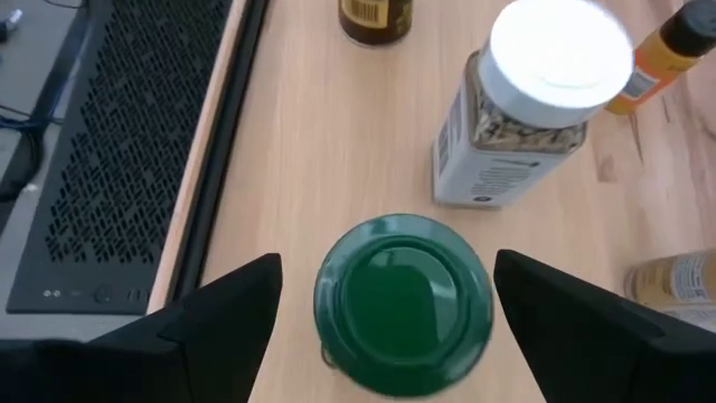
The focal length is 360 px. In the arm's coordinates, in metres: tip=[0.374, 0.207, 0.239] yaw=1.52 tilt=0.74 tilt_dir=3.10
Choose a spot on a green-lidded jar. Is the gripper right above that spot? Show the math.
Green-lidded jar: at (404, 305)
Where the gripper would land: (394, 268)
Gap right in the picture ≈ 0.001 m
Gap up in the picture ≈ -0.013 m
Picture right, in the arm's axes = (cos(yaw), sin(yaw)) = (cos(1.52), sin(1.52)) = (0.051, 0.999)
Picture up, in the arm's axes = (-sin(yaw), cos(yaw)) = (-0.999, 0.051)
Move = gap right × picture right + gap up × picture up = 0.001 × (0.051, 0.999) + (-0.013) × (-0.999, 0.051) = (0.013, 0.000) m
New position = tip + move = (0.374, 0.207) + (0.013, 0.000) = (0.387, 0.207) m
Length of the move = √(0.013² + 0.000²) = 0.013 m
Lined up (within 0.02 m)? 0.013 < 0.02, so yes
